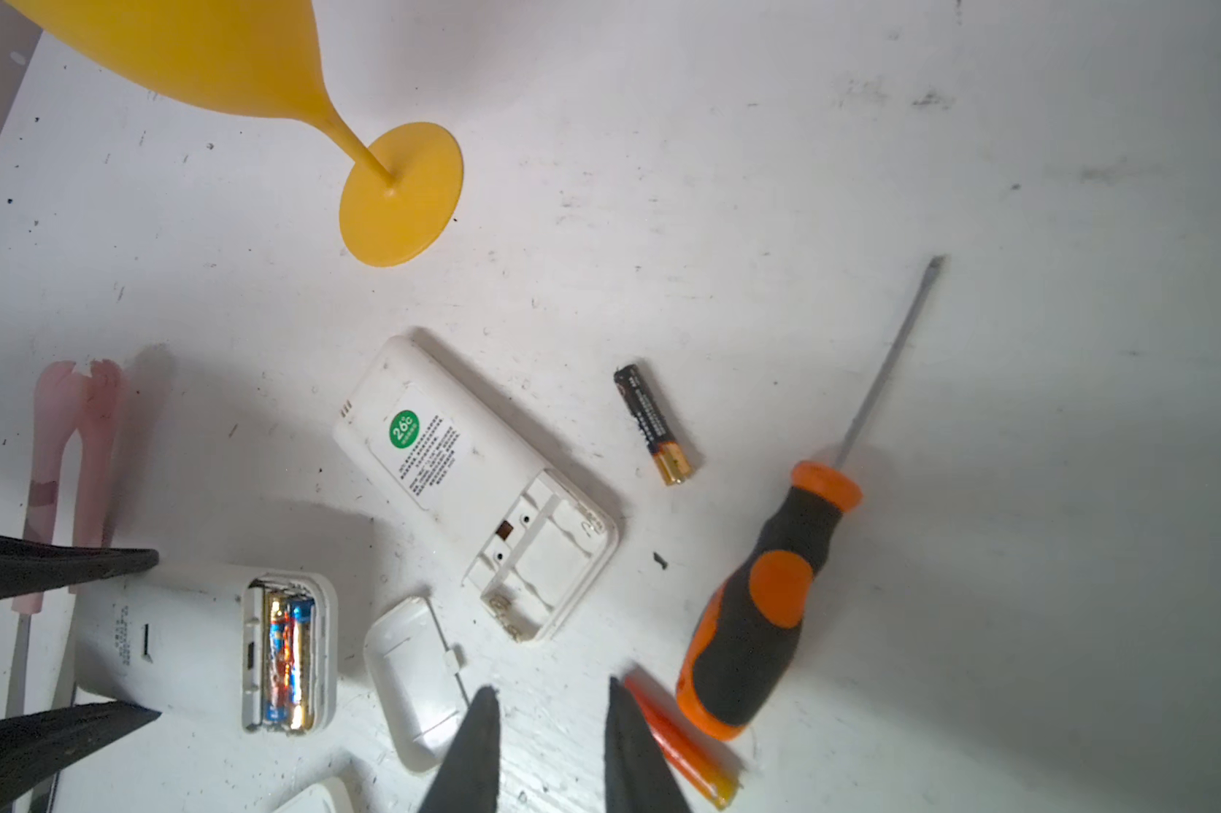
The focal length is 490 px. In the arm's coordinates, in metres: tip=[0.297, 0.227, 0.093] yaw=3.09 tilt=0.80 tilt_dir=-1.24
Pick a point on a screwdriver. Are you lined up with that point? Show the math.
Screwdriver: pixel (752, 621)
Where the gripper would land, going straight down: (634, 647)
Gap right in the image ≈ 0.038 m
Gap up in the image ≈ 0.011 m
Image right, in the arm's axes = (cos(yaw), sin(yaw)) = (cos(3.09), sin(3.09)) = (-0.999, 0.052)
Image up, in the arm's axes = (-sin(yaw), cos(yaw)) = (-0.052, -0.999)
Move = gap right × image right + gap up × image up = 0.038 × (-0.999, 0.052) + 0.011 × (-0.052, -0.999) = (-0.039, -0.009) m
Target = tip + move = (0.297, 0.227) + (-0.039, -0.009) = (0.258, 0.218) m
Distance to move = √((-0.039)² + (-0.009)²) = 0.040 m
Lined up (within 0.02 m)? 0.040 ≥ 0.02, so no
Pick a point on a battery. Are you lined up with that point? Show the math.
Battery: pixel (673, 469)
Where the gripper would land, going straight down: (634, 647)
Gap right in the image ≈ 0.018 m
Gap up in the image ≈ 0.055 m
Image right, in the arm's axes = (cos(yaw), sin(yaw)) = (cos(3.09), sin(3.09)) = (-0.999, 0.052)
Image up, in the arm's axes = (-sin(yaw), cos(yaw)) = (-0.052, -0.999)
Move = gap right × image right + gap up × image up = 0.018 × (-0.999, 0.052) + 0.055 × (-0.052, -0.999) = (-0.021, -0.054) m
Target = tip + move = (0.297, 0.227) + (-0.021, -0.054) = (0.276, 0.173) m
Distance to move = √((-0.021)² + (-0.054)²) = 0.058 m
Lined up (within 0.02 m)? 0.058 ≥ 0.02, so no
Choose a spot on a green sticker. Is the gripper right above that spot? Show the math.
Green sticker: pixel (406, 421)
Where the gripper would land, going straight down: (634, 647)
Gap right in the image ≈ -0.085 m
Gap up in the image ≈ 0.080 m
Image right, in the arm's axes = (cos(yaw), sin(yaw)) = (cos(3.09), sin(3.09)) = (-0.999, 0.052)
Image up, in the arm's axes = (-sin(yaw), cos(yaw)) = (-0.052, -0.999)
Move = gap right × image right + gap up × image up = -0.085 × (-0.999, 0.052) + 0.080 × (-0.052, -0.999) = (0.081, -0.084) m
Target = tip + move = (0.297, 0.227) + (0.081, -0.084) = (0.378, 0.143) m
Distance to move = √(0.081² + (-0.084)²) = 0.117 m
Lined up (within 0.02 m)? 0.117 ≥ 0.02, so no
